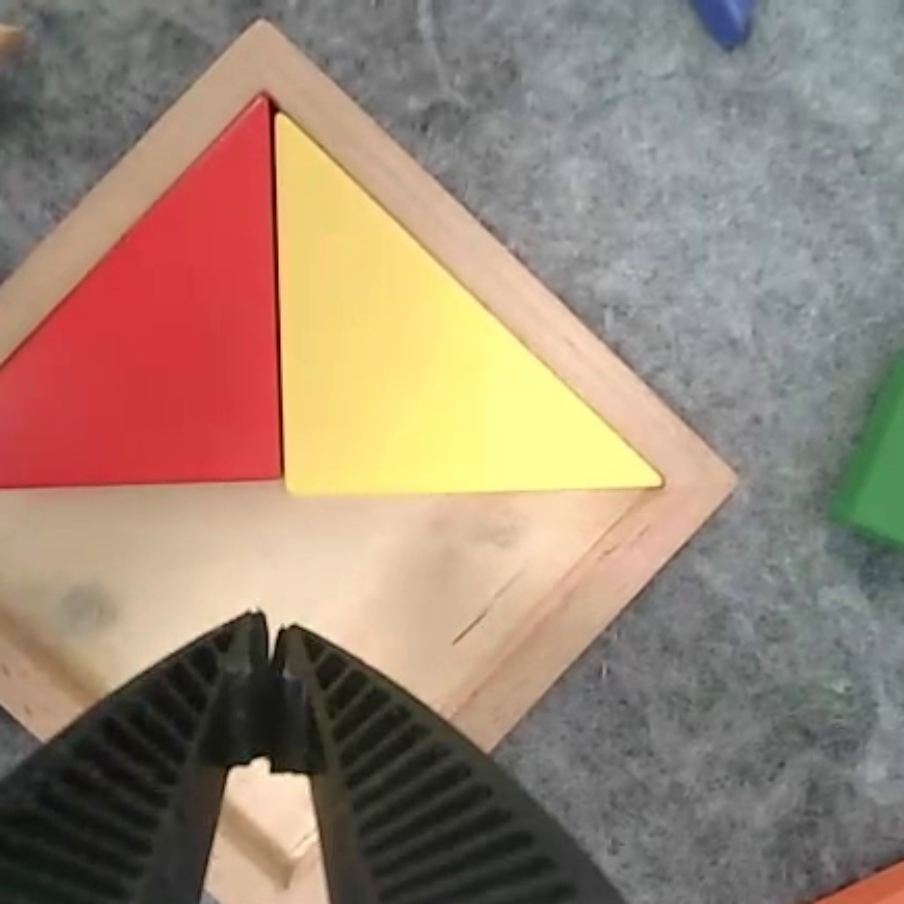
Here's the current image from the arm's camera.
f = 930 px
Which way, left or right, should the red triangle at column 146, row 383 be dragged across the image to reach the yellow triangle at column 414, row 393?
right
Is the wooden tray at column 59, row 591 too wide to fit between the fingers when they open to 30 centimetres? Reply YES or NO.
NO.
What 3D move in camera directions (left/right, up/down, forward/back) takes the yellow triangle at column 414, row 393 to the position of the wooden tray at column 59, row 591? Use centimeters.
left 7, down 4, forward 0
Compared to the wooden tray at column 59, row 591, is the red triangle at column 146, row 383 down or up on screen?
up
